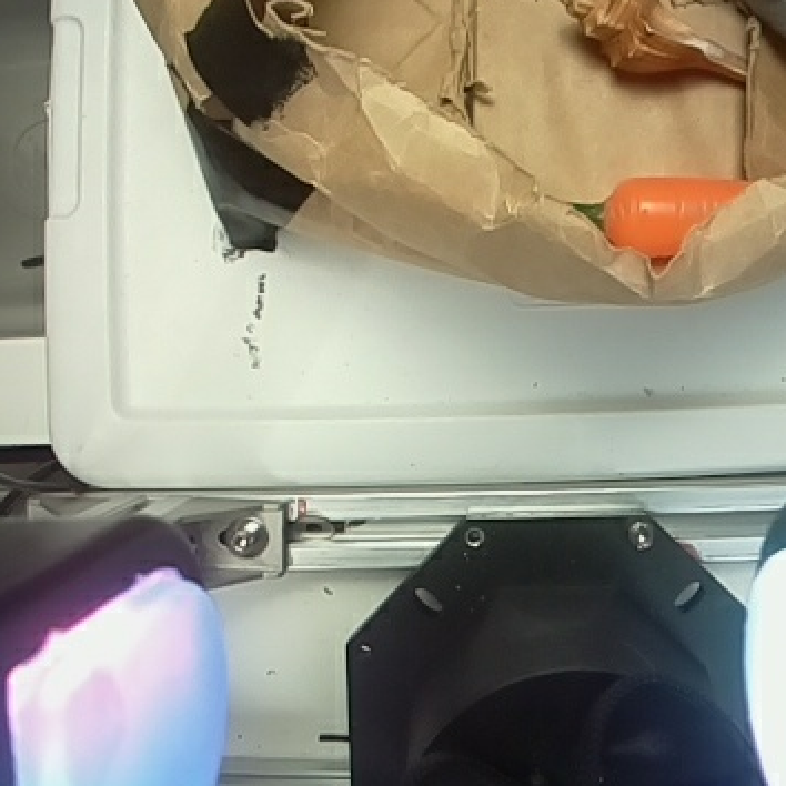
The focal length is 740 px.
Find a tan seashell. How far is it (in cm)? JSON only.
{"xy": [620, 14], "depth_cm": 25.1}
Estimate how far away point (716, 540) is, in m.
0.27
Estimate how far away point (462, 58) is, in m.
0.28
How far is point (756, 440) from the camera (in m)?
0.27
